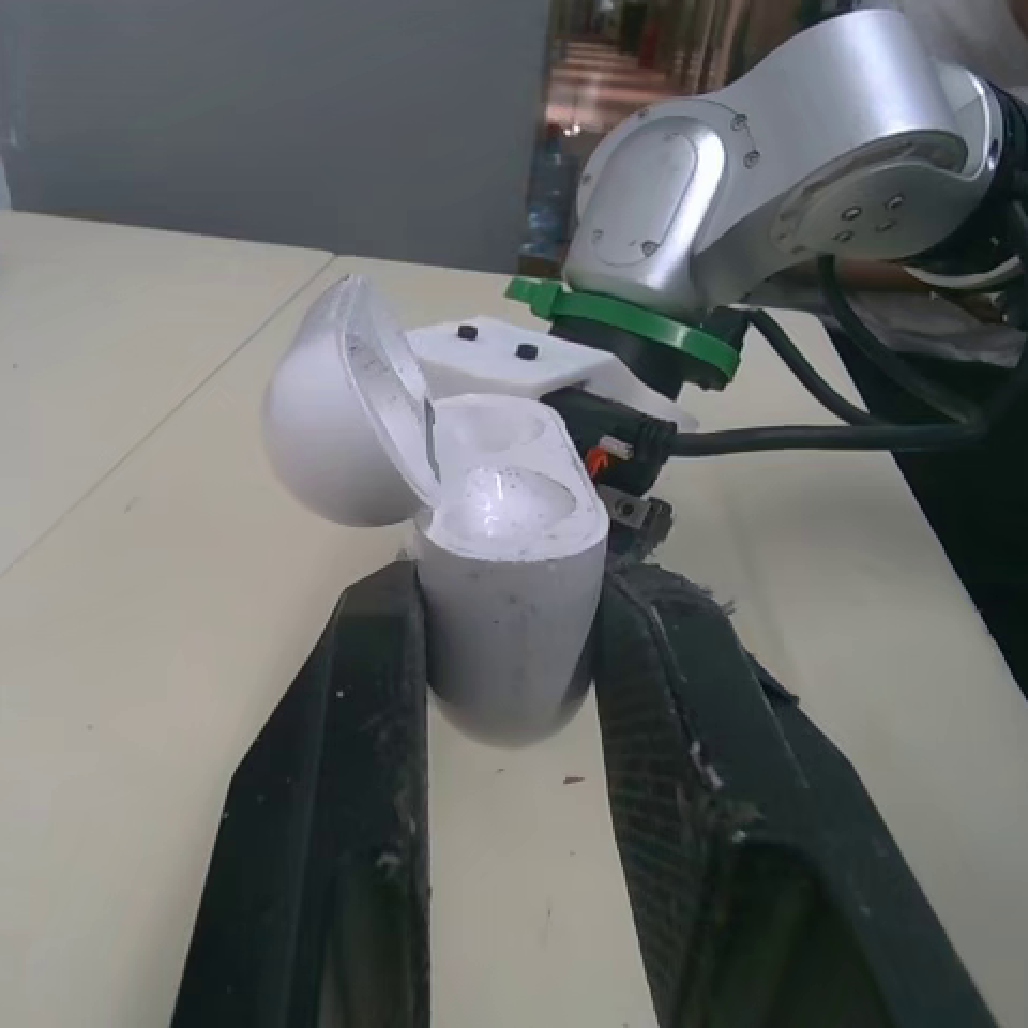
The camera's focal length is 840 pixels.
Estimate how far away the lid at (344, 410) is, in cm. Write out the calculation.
True size ≈ 2.5 cm
Edge pixels: (304, 324), (395, 520)
Size in the image = √((395 − 304)² + (520 − 324)²) = 216 px
Depth = focal length × true size / size in the image = 840 × 2.5 / 216 = 9.7 cm
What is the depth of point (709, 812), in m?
0.06
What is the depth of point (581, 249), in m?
0.27
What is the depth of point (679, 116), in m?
0.25
